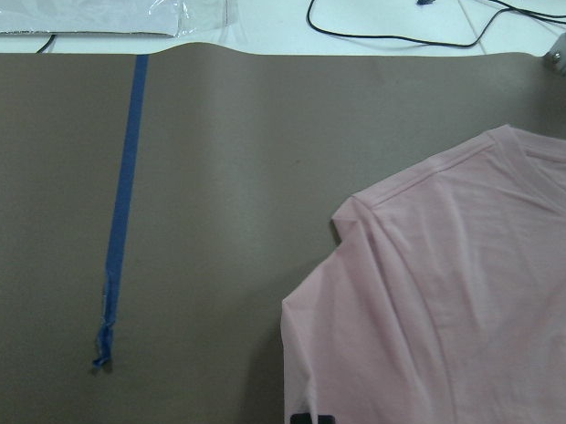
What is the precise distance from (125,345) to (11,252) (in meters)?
0.096

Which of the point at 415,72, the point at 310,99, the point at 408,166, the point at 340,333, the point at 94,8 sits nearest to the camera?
the point at 340,333

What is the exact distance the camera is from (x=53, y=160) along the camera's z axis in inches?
11.67

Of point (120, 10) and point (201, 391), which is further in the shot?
point (120, 10)

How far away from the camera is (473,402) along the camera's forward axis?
0.236 m

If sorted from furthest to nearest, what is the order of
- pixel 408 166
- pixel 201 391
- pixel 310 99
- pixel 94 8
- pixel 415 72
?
pixel 94 8
pixel 415 72
pixel 310 99
pixel 408 166
pixel 201 391

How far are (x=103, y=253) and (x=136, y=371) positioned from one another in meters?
0.077

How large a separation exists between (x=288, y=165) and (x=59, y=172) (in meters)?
0.158

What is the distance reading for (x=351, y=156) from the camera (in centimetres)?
32.0

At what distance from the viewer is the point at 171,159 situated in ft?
0.999

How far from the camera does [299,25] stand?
567 millimetres

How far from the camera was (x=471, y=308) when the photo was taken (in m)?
0.264

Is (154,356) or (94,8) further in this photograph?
(94,8)

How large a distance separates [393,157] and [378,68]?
98mm

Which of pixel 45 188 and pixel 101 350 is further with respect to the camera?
pixel 45 188

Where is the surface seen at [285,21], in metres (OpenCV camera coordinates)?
(0.003, -0.256, 0.569)

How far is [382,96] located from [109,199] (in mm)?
230

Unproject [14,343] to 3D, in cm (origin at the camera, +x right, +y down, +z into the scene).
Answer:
(-14.8, 7.3, 23.3)

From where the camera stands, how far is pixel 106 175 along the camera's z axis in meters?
0.294

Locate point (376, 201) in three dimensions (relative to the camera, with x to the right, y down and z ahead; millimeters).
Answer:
(65, -8, 297)

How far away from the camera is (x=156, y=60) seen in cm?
35.4

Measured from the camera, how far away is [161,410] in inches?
8.75

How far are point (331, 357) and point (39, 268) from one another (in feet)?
0.598
